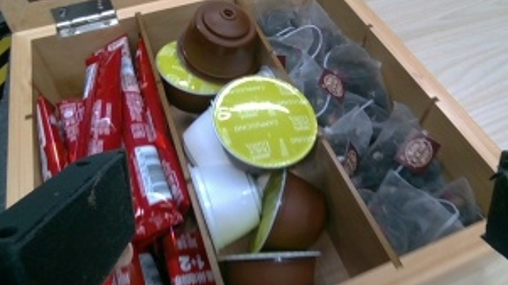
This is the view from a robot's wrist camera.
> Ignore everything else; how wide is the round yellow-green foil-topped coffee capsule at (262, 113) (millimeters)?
52mm.
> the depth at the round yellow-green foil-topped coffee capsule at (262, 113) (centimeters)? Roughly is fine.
18cm.
